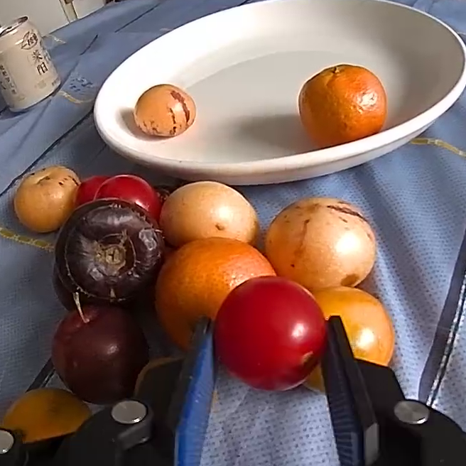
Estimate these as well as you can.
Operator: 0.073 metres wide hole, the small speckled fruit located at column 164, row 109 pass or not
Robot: Yes.
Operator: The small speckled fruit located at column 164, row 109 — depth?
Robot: Approx. 0.264 metres.
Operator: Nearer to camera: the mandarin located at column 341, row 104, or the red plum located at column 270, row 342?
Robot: The red plum.
